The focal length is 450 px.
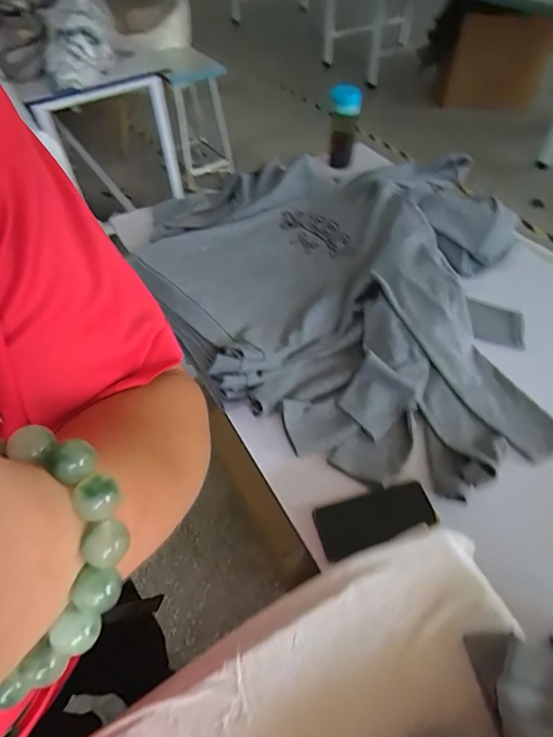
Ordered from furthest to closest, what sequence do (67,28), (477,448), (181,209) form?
(67,28) > (181,209) > (477,448)

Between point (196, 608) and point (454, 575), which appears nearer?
point (454, 575)

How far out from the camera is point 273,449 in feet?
2.373

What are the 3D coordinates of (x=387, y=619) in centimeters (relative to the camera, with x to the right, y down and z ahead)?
(11.3, 25.5, 45.3)

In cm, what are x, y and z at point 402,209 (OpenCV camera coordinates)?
(27.3, -34.6, 97.2)

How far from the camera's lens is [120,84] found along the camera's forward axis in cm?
219.8

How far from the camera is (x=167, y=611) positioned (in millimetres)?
1269

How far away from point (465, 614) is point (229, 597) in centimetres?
96.6

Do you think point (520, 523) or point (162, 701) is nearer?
point (162, 701)

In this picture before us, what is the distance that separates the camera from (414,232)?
957 mm

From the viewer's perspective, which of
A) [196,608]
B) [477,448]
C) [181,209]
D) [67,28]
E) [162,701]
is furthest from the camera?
[67,28]

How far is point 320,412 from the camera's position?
2.440ft

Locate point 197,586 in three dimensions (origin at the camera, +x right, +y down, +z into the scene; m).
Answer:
(-0.230, 0.636, 1.302)

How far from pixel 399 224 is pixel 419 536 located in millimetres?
697

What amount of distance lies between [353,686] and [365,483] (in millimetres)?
284

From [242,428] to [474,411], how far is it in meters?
0.386

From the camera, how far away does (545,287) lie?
96.0cm

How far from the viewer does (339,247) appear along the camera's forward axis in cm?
98.0

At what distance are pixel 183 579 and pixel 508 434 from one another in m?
1.024

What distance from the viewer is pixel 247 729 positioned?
16.02 inches

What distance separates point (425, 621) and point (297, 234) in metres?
0.814

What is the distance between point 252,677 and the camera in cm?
43.1
